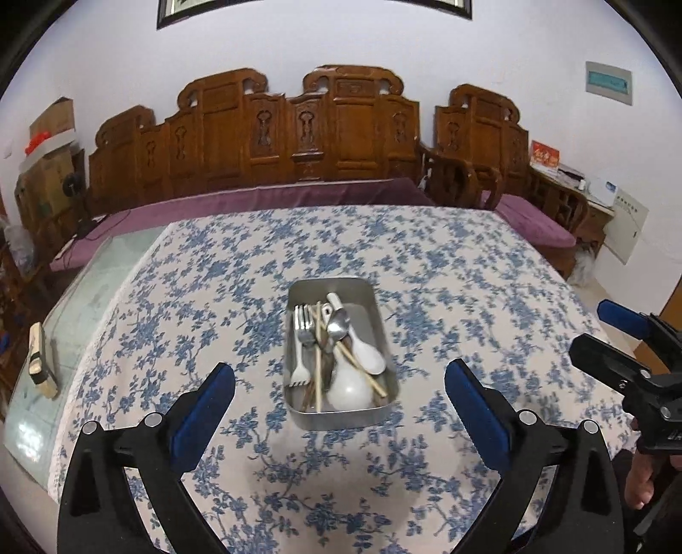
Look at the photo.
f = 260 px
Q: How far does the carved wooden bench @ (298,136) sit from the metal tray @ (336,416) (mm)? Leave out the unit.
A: 1305
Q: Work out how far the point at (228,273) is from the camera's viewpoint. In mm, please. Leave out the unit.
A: 488
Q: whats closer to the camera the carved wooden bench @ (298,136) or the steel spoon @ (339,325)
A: steel spoon
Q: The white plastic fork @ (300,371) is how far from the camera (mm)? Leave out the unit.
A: 323
